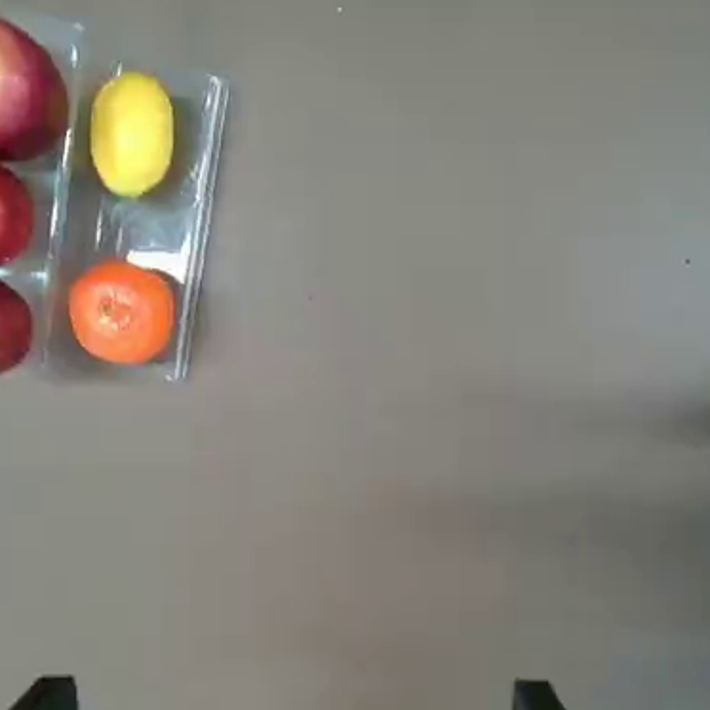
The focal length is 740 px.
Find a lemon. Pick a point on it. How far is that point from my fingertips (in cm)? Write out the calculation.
Where the fingertips would meet: at (299, 692), depth ≈ 15.6 cm
Lemon: at (134, 113), depth ≈ 49.9 cm
Ahead = object depth - fingertip depth = 49.9 - 15.6 = 34.3 cm
Right of the fingertips ≈ -13.0 cm
Down from the fingertips ≈ -28.1 cm
Straight-line distance = sqrt(ahead^2 + right^2 + down^2) = sqrt(34.3^2 + (-13.0)^2 + (-28.1)^2) = 46.2 cm
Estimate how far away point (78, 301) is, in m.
0.521
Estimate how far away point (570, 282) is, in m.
0.596
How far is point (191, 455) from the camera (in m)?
0.625
